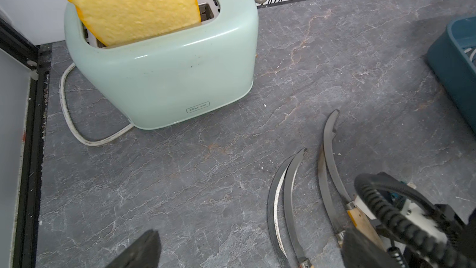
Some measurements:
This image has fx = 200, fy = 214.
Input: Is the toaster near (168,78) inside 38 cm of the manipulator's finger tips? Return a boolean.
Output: True
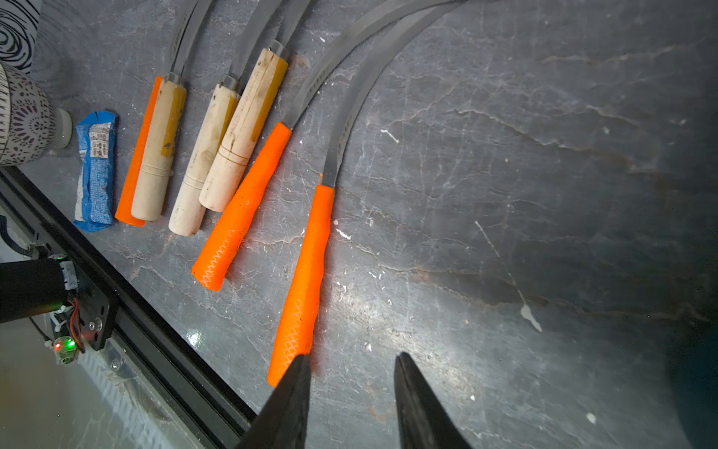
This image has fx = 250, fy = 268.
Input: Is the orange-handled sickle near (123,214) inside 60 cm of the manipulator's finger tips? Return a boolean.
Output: True
